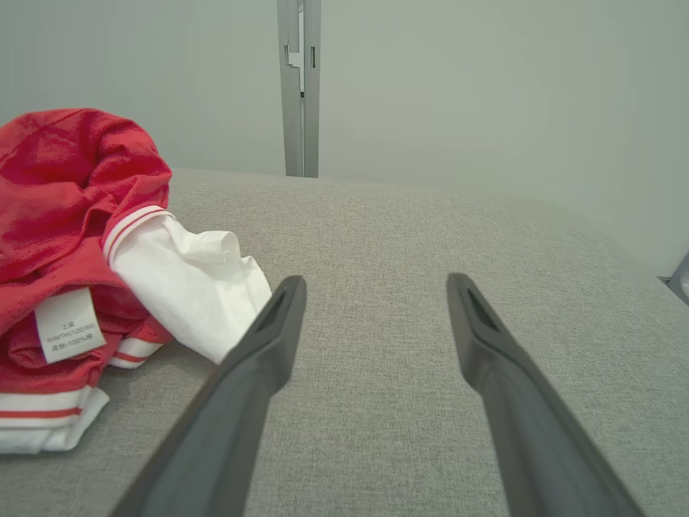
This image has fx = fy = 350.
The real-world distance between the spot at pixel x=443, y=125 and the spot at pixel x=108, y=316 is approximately 657 millimeters.
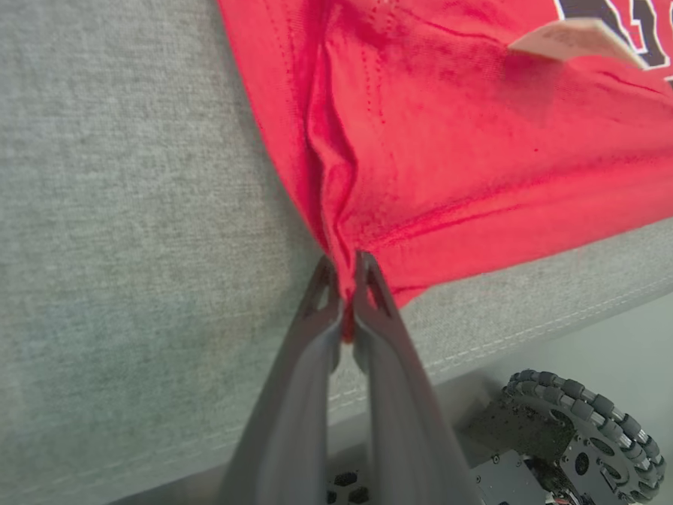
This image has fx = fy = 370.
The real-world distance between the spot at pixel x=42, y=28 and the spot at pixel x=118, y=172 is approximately 35 millimeters.
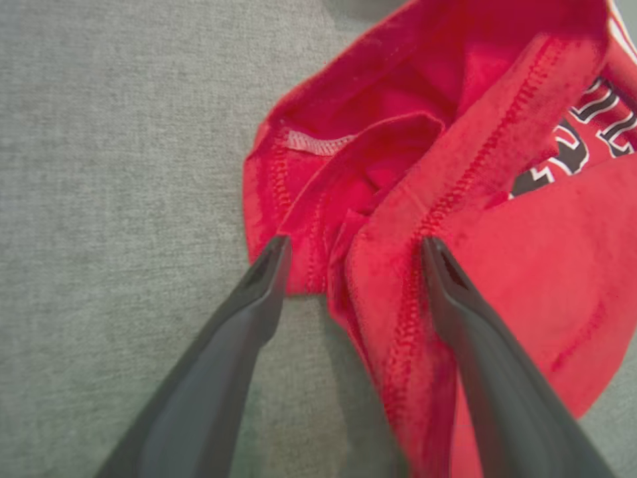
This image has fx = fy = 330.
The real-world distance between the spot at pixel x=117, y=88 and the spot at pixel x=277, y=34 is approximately 67 millimeters.
